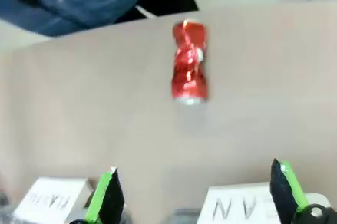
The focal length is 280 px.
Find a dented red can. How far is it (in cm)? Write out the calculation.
Location: (190, 72)
Opposite edges: (173, 61), (202, 61)
Span in the image = 202 - 173 = 29 px
True span ~ 4.5 cm
Distance = focal length * true span / span in the image = 280 * 4.5 / 29 = 43.4 cm
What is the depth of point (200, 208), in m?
0.429
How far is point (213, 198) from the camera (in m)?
0.384
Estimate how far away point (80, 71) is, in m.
0.530
